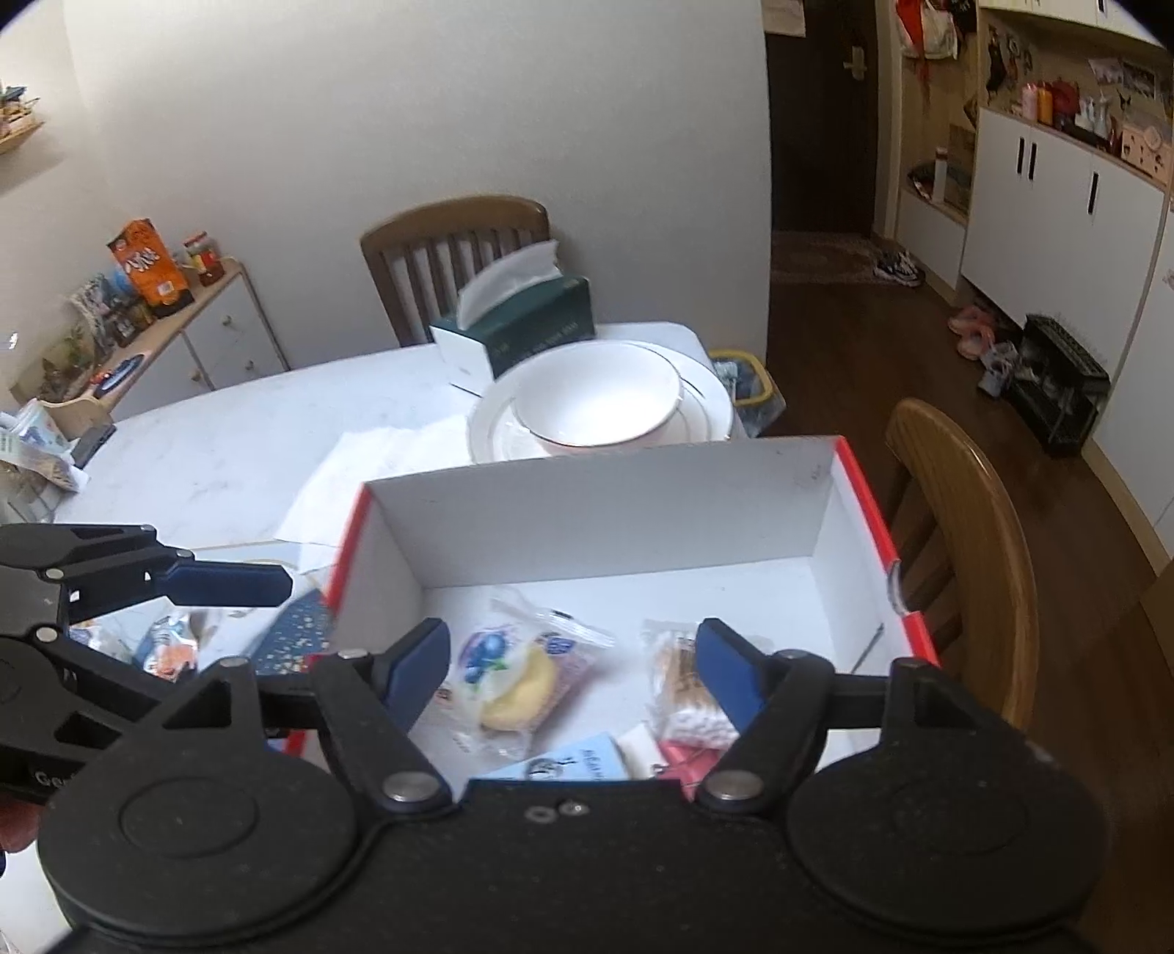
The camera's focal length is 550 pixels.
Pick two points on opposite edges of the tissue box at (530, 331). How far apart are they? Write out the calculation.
True size ≈ 16.1 cm
Edge pixels: (445, 362), (590, 310)
Apparent size = √((590 − 445)² + (362 − 310)²) = 154 px
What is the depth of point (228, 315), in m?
1.085
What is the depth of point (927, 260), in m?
2.096
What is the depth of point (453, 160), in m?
1.000
